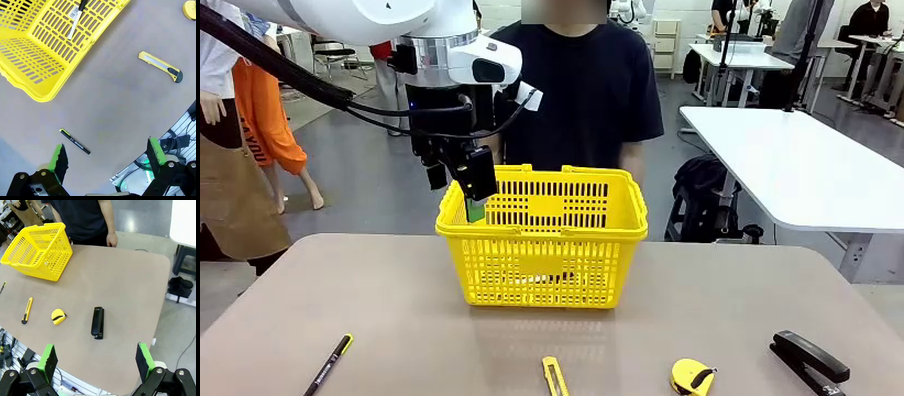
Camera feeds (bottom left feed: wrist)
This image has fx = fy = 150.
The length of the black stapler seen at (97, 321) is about 12 centimeters.
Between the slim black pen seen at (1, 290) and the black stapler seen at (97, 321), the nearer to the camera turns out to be the black stapler.
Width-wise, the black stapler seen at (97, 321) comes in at 4 centimeters.
